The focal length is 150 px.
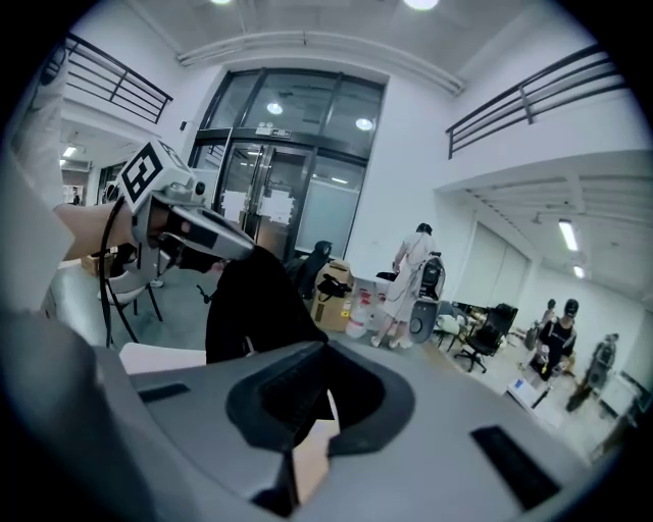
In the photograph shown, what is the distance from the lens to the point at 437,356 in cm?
196.6

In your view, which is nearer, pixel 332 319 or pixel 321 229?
pixel 332 319

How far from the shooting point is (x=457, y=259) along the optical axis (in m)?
2.426

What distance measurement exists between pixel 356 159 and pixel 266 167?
1553 mm

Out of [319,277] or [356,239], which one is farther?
[356,239]

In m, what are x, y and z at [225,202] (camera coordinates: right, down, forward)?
(-1.872, -1.141, 2.418)

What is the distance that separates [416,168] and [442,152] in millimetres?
695

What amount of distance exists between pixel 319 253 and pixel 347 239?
1.101 metres

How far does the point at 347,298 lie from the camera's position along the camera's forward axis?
5.756 feet

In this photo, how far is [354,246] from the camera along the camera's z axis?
2383 mm

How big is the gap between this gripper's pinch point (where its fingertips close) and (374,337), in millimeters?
1968

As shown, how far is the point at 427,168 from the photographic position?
206.3cm

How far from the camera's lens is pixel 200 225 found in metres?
0.134

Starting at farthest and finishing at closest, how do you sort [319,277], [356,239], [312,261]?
[356,239] → [319,277] → [312,261]

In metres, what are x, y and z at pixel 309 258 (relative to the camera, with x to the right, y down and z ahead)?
(-0.211, -0.068, 1.753)

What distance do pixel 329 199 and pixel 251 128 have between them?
6.429 feet

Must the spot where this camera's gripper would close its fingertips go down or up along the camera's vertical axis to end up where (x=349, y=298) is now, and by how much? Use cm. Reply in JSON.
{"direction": "down", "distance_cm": 34.3}

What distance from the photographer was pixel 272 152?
2.250 meters

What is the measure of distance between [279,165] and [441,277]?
2.890 m

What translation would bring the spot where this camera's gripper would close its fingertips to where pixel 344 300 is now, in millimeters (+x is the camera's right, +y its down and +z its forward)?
(194, 360, 1637)

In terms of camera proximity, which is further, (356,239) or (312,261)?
(356,239)

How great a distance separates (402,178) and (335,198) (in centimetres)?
114.8

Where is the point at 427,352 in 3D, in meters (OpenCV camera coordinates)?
(1.584, 1.409, 2.028)

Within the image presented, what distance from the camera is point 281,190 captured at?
96.16 inches

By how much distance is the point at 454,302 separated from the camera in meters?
2.795

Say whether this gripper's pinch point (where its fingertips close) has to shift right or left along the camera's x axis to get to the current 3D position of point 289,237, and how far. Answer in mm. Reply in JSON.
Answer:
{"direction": "left", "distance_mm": 665}

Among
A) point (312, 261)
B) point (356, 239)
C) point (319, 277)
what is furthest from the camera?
point (356, 239)
